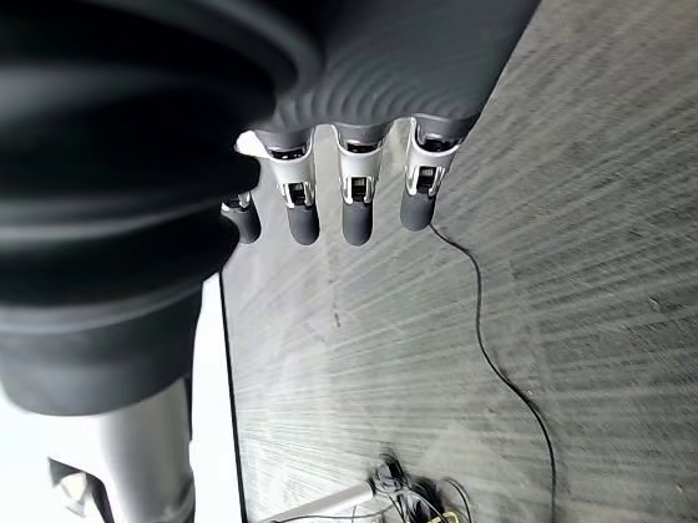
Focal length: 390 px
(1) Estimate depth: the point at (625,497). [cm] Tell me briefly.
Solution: The point at (625,497) sits 59.8 centimeters from the camera.
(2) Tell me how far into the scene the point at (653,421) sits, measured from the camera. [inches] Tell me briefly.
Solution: From where the picture was taken, the point at (653,421) is about 22.5 inches away.
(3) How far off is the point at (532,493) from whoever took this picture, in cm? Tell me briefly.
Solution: Along the camera's viewing axis, the point at (532,493) is 73.5 centimeters out.
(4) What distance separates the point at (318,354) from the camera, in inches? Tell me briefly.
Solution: The distance from the camera to the point at (318,354) is 63.2 inches.
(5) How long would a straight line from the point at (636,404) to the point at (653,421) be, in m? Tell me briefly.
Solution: The point at (636,404) and the point at (653,421) are 0.030 meters apart.
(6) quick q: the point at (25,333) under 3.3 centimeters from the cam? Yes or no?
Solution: no
